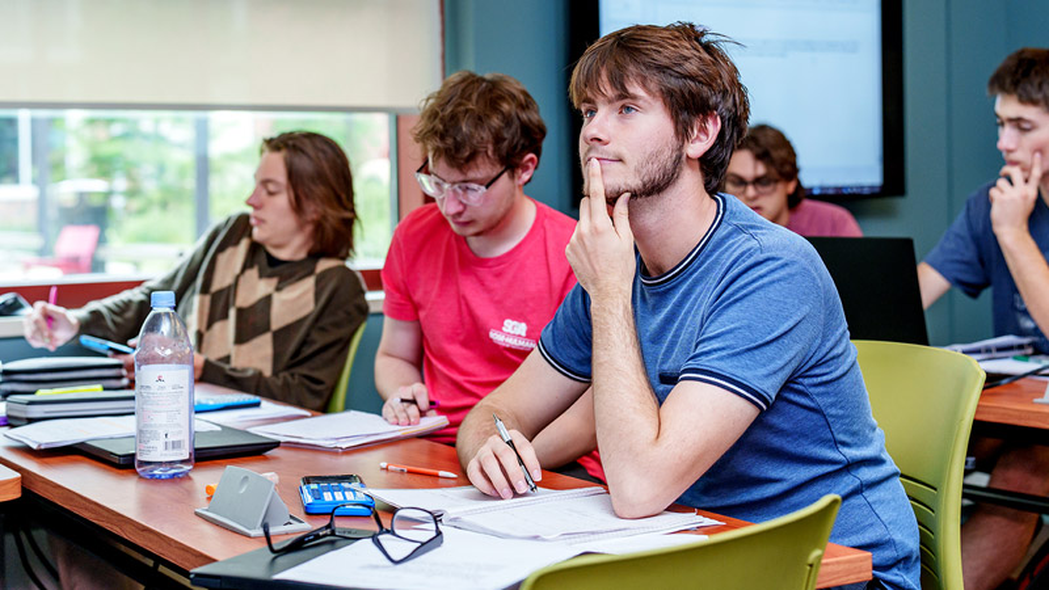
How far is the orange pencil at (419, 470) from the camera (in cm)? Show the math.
Opposite edges: (379, 466), (457, 477)
Actual size parallel to the image plane ≈ 9.5 cm
Size in pixels = √((457 - 379)² + (477 - 466)²) = 79 px
Focal length ≈ 2380 px
Depth = focal length · actual size / size in pixels = 2380 · 9.5 / 79 = 286.2 cm
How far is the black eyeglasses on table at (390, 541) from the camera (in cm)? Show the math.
Opposite edges: (263, 526), (443, 536)
Actual size parallel to the image plane ≈ 19.0 cm
Size in pixels = √((443 - 263)² + (536 - 526)²) = 180 px
Depth = focal length · actual size / size in pixels = 2380 · 19.0 / 180 = 251.2 cm
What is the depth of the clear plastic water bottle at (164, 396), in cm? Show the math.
Opposite edges: (164, 290), (163, 479)
Actual size parallel to the image plane ≈ 22.1 cm
Size in pixels = √((164 - 163)² + (479 - 290)²) = 189 px
Depth = focal length · actual size / size in pixels = 2380 · 22.1 / 189 = 278.3 cm
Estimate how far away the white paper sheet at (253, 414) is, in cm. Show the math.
Opposite edges: (196, 417), (311, 413)
Actual size parallel to the image plane ≈ 15.8 cm
Size in pixels = √((311 - 196)² + (417 - 413)²) = 115 px
Depth = focal length · actual size / size in pixels = 2380 · 15.8 / 115 = 327.0 cm
